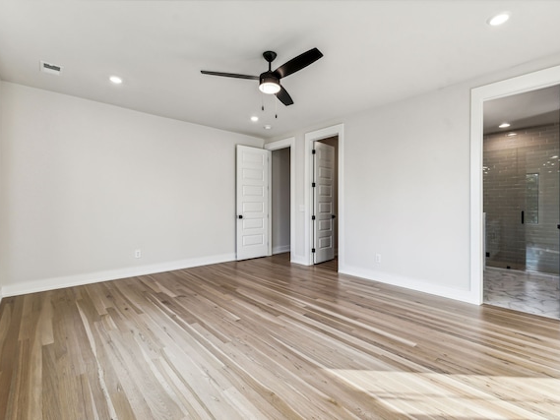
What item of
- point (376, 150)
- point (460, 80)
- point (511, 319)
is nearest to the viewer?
point (511, 319)

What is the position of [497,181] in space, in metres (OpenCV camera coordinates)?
(4.55, -0.60, 5.40)

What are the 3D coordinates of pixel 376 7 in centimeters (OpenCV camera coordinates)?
(77, -161, 207)

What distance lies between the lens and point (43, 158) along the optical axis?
3.76m

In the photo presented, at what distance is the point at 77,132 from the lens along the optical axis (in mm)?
3999

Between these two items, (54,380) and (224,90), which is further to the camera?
(224,90)

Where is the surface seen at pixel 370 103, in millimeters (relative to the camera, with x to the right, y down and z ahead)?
(1388, -1622, 3997)

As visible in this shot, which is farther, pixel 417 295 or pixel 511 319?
pixel 417 295

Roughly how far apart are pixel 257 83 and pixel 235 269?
3.23 meters

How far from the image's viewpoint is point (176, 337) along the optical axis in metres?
2.41

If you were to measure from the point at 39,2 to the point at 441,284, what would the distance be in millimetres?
4978

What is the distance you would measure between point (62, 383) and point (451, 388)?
2575mm

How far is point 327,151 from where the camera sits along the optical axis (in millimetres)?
5597

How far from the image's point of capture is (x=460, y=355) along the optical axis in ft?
6.79

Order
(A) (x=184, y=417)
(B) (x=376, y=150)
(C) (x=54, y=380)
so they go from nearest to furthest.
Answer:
1. (A) (x=184, y=417)
2. (C) (x=54, y=380)
3. (B) (x=376, y=150)

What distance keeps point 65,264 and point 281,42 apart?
13.6ft

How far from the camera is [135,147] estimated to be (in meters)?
4.52

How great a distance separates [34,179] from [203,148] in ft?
8.43

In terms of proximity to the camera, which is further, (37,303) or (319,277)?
(319,277)

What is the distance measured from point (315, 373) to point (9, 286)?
4.09 meters

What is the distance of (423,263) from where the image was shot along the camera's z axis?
362 cm

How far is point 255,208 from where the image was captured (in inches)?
237

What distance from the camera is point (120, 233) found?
4.39 m
